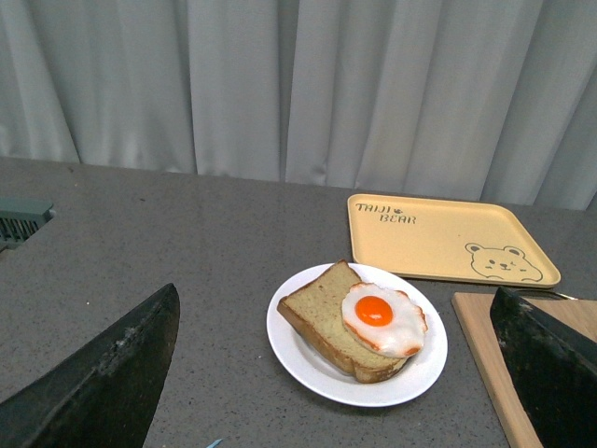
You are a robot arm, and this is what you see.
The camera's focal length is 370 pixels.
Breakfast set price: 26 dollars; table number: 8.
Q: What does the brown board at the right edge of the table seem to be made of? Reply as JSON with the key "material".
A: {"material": "wood"}
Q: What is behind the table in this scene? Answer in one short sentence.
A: A grey curtain hangs behind the table.
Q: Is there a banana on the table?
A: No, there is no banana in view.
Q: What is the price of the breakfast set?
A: 26 dollars
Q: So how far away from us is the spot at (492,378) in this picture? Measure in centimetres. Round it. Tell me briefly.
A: About 39cm from the camera.
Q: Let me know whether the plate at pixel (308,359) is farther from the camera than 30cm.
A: Yes.
